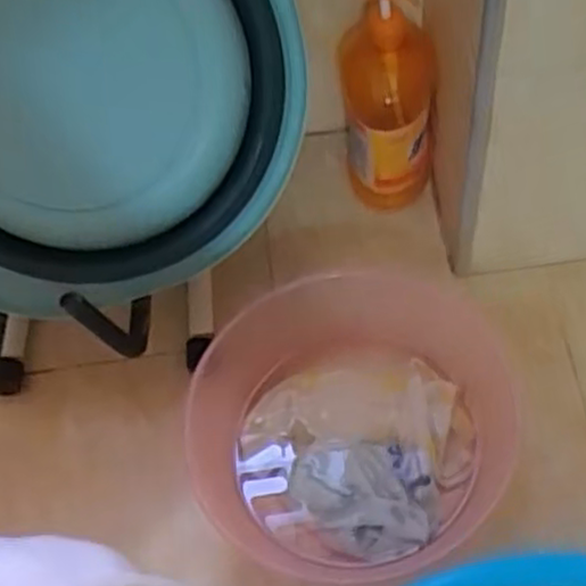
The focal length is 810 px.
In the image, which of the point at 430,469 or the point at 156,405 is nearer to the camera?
the point at 430,469

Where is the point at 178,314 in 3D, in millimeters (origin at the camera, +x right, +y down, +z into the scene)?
(-124, 25, 914)

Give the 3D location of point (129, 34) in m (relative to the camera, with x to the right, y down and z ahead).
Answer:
(-0.130, -0.208, 0.683)

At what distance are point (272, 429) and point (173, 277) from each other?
17.0 centimetres

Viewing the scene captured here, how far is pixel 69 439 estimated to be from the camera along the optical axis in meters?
0.842

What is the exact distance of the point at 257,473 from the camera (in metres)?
0.757

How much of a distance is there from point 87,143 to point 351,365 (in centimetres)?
30.9

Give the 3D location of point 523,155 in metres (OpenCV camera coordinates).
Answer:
(0.211, -0.125, 0.722)

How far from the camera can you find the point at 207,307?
0.912 meters

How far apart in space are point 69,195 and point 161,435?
0.248 meters

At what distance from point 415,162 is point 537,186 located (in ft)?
0.511

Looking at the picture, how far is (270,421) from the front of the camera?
2.526 ft

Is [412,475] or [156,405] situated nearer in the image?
[412,475]

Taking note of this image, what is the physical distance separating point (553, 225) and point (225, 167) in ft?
1.140

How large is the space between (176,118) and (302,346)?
239mm

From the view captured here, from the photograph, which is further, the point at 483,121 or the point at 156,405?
the point at 156,405

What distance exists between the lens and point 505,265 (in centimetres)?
86.4

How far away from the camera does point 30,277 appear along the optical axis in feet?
2.390

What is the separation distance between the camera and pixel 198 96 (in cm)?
68.6

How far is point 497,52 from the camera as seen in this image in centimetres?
63.3

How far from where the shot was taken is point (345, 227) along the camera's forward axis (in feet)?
3.021
